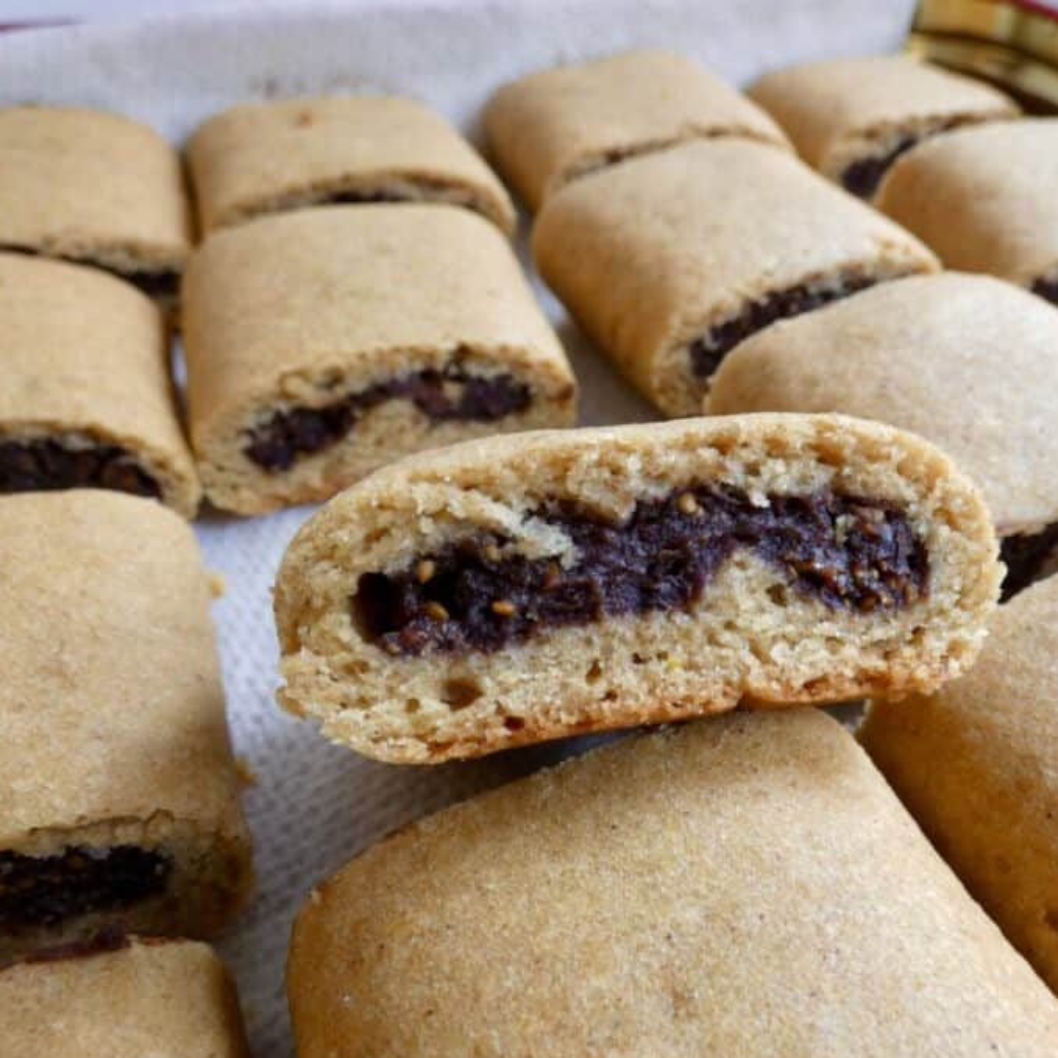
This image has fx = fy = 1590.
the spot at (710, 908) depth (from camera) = 9.3 centimeters
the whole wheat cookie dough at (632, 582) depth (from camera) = 10.0 centimeters
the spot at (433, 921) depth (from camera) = 9.4 centimeters
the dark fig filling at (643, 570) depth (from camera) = 10.0 centimeters
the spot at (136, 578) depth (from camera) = 11.7 centimeters
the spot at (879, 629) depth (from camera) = 10.2 centimeters
